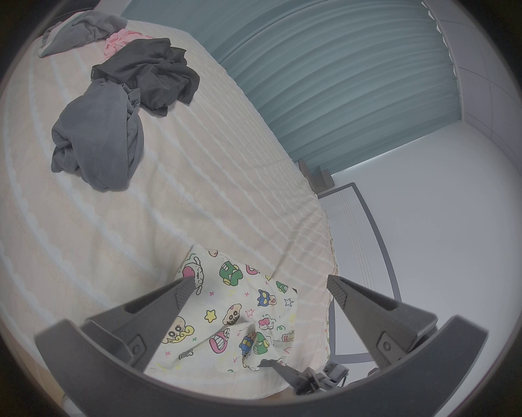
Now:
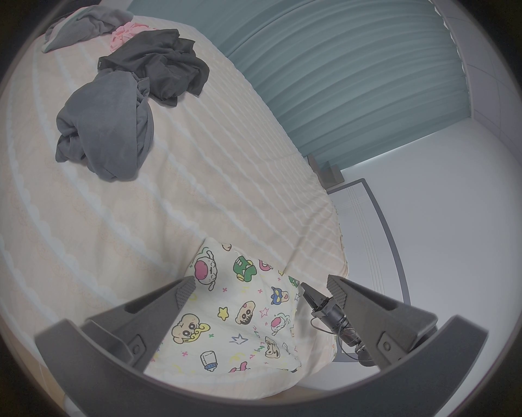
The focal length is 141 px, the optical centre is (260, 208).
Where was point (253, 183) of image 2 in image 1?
[241, 190]
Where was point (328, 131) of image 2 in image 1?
[318, 136]
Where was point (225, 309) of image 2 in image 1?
[213, 311]
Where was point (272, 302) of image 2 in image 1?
[259, 304]
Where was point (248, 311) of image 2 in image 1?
[235, 312]
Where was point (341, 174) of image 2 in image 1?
[331, 178]
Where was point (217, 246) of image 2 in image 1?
[204, 253]
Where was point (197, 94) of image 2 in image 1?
[188, 103]
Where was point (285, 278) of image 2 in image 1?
[272, 282]
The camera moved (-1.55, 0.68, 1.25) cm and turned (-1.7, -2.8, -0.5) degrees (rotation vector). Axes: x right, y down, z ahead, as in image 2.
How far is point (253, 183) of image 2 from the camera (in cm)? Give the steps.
Same point in image 1: (241, 190)
Lens distortion: small
With the camera's turn undone = (241, 190) rotated by (1.7, 2.8, 0.5) degrees = (248, 186)
Disparity in x = 248 − 253 = -5 px, too small to triangulate
Estimated depth ≈ 41.9 cm
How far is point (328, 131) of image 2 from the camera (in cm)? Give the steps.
Same point in image 1: (318, 136)
Lens distortion: too large to triangulate
Estimated depth ≈ 127.6 cm
